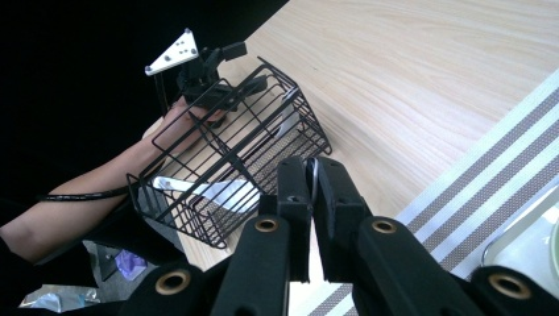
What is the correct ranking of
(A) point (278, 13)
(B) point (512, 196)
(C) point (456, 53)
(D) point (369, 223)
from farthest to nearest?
1. (A) point (278, 13)
2. (C) point (456, 53)
3. (B) point (512, 196)
4. (D) point (369, 223)

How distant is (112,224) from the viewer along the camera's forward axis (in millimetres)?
540

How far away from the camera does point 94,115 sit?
112.0cm

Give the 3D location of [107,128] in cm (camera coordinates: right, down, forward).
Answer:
(-71.5, -12.3, 118.8)

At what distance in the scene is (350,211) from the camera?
74mm

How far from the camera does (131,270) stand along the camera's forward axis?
4.233 ft

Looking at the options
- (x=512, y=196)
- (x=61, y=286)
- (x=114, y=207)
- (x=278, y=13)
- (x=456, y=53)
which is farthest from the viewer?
(x=61, y=286)

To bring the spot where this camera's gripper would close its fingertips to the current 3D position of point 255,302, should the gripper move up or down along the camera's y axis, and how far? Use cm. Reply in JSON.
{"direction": "down", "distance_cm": 1.8}

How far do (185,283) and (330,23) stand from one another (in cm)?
56.6

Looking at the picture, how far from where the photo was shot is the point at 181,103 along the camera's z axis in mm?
455

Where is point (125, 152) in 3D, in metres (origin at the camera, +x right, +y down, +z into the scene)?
(-0.252, -0.010, 0.470)

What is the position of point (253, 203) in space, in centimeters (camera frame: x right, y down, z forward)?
(-3.2, 5.8, 36.7)

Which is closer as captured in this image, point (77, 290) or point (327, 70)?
point (327, 70)

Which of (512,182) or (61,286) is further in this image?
(61,286)

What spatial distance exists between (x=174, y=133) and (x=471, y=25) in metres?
0.466

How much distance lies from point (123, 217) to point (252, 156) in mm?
301

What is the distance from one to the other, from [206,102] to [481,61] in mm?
375

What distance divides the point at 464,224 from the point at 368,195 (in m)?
0.099

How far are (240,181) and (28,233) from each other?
0.346 m

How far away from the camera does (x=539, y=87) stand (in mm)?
314

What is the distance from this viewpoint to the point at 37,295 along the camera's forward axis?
114.4 cm

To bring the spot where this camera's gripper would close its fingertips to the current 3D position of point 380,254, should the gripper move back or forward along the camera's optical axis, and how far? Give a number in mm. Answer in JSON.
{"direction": "back", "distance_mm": 53}

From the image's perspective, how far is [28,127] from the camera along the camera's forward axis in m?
1.059

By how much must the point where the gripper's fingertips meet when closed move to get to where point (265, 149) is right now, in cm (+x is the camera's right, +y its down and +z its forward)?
(-3.0, -2.0, 33.5)

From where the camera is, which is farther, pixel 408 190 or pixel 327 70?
pixel 327 70

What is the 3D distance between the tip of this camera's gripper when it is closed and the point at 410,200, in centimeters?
24.9

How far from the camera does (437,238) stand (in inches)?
11.29
